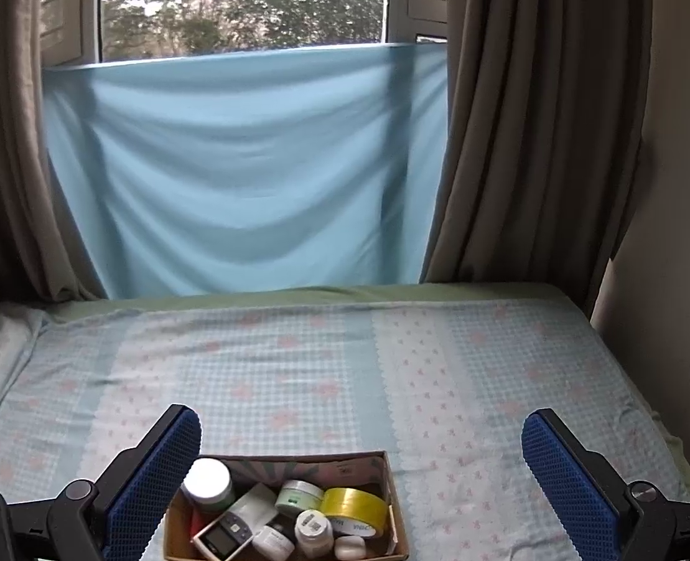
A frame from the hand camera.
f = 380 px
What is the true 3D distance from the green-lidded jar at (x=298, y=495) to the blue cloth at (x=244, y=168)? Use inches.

30.7 in.

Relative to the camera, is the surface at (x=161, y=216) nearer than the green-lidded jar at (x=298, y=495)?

No.

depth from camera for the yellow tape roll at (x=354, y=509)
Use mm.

468 mm.

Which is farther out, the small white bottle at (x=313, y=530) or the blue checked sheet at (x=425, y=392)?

The blue checked sheet.

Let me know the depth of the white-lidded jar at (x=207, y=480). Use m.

0.504 m.

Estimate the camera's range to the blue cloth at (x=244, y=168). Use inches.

37.5 in.

